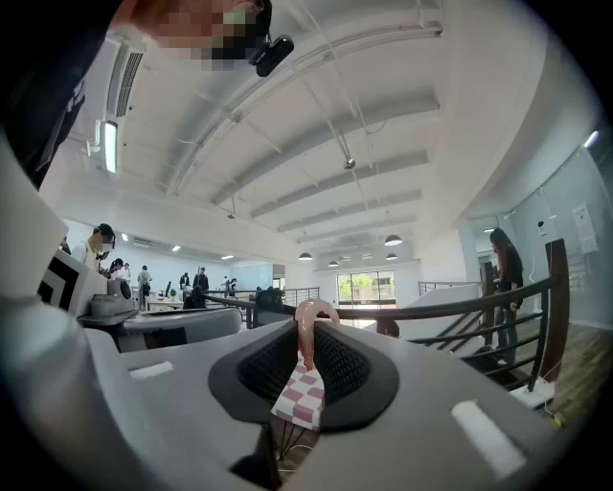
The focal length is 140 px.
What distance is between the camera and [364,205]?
14.424 feet

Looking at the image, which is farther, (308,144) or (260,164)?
(260,164)

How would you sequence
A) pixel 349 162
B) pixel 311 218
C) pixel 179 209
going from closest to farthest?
pixel 349 162
pixel 179 209
pixel 311 218

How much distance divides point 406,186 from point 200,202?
5782mm

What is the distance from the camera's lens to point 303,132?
6.921 feet

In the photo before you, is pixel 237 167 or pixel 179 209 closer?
pixel 237 167

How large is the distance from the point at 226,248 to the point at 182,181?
7.713ft

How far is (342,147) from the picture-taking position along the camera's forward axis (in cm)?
178.9

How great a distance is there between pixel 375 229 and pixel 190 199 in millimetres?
6364

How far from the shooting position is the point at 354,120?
1.79m

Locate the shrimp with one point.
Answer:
[309,324]

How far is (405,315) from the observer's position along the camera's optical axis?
0.78 meters

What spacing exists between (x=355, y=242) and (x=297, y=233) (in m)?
2.56

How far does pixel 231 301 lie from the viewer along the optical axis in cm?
168.6

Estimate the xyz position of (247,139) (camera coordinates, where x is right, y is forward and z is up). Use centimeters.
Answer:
(-106.2, 212.7, 195.4)

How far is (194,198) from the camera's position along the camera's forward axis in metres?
3.18

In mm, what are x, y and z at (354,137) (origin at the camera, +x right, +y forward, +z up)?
(787, 1981, 1830)

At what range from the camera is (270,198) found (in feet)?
13.46
